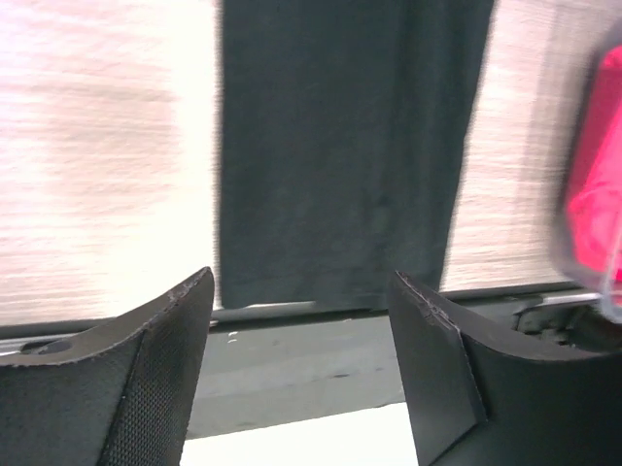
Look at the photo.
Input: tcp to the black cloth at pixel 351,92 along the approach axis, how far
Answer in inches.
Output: 7.8 in
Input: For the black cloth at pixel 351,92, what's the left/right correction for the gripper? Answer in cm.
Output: 3.6 cm to the right
